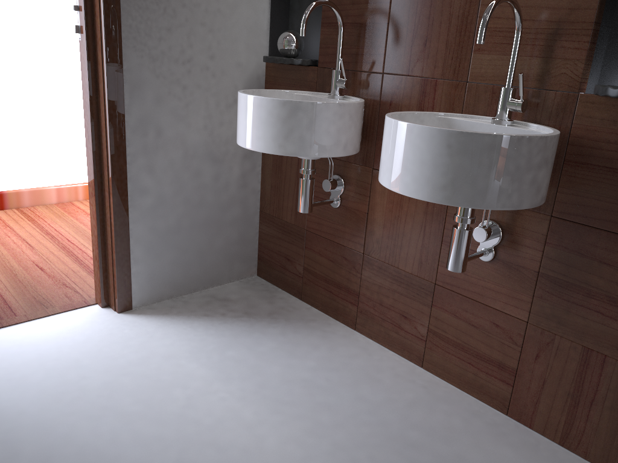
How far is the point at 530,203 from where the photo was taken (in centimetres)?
121

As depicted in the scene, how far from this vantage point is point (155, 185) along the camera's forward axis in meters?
2.01

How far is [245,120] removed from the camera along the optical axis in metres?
1.66

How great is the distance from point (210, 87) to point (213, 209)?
49 cm

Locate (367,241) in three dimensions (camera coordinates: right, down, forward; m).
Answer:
(0.21, 0.04, 1.93)

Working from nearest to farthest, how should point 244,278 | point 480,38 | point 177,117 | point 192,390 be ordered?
point 480,38 → point 192,390 → point 177,117 → point 244,278

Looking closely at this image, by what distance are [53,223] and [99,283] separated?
1.11 m

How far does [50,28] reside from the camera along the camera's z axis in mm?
3047

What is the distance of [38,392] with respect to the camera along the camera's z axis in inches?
62.0

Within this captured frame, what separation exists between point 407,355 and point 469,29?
107 cm

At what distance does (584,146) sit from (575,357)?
56 cm

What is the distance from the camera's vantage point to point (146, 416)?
1.51 metres

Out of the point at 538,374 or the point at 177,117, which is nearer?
the point at 538,374

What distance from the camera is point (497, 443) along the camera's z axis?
1.50 metres

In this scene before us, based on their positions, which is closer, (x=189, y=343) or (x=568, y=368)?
(x=568, y=368)

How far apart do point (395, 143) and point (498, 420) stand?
3.02ft

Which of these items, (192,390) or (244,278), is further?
(244,278)

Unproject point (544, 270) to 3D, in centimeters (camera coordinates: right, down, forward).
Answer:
(64, 11, 146)

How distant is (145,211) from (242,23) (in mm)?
812

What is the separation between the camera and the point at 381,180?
1.34m

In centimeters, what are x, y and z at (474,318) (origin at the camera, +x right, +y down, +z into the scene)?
(51, 27, 165)

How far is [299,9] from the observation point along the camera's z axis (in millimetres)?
2161

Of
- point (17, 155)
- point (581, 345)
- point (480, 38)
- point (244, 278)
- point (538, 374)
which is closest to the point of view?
point (480, 38)
